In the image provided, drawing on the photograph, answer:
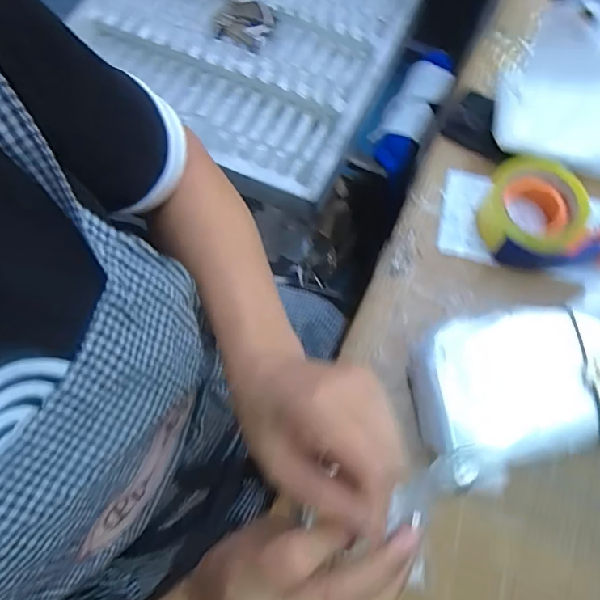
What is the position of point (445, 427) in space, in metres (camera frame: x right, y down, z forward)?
(0.126, 0.107, 0.418)

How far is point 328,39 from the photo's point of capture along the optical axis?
2.843 ft

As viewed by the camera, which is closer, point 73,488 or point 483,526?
point 73,488

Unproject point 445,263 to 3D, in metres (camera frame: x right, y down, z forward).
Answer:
(0.161, -0.041, 0.516)

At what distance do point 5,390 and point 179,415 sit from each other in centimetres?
15.7

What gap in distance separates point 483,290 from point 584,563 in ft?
0.83

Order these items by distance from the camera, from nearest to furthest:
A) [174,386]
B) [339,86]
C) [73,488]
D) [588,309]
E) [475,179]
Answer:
[73,488]
[174,386]
[588,309]
[475,179]
[339,86]

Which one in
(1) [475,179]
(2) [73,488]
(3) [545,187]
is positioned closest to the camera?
(2) [73,488]

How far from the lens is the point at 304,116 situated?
2.743 ft

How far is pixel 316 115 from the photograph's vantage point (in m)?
0.83

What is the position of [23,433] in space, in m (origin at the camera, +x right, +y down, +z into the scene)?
(-0.123, 0.059, 0.246)

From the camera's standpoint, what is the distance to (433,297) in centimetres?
50.0

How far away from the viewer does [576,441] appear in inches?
16.06

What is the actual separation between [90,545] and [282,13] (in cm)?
88.4

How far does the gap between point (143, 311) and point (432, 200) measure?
0.37m

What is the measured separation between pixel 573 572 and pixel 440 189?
1.272 ft

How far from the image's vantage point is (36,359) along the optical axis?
244 mm

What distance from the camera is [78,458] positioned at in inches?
10.67

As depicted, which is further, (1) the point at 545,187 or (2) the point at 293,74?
(2) the point at 293,74

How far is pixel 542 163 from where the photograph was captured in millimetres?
489

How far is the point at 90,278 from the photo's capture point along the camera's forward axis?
0.837 ft

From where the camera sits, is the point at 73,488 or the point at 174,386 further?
the point at 174,386

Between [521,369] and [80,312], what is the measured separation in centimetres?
35.0
